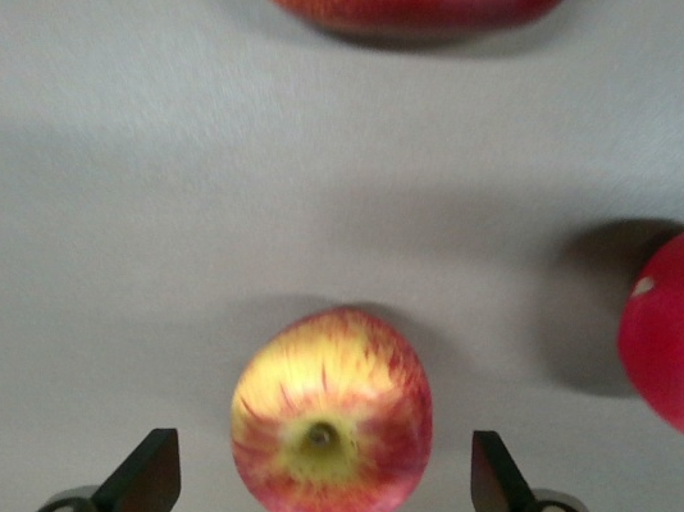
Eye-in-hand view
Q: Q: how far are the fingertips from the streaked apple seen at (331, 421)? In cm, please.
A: 1.5
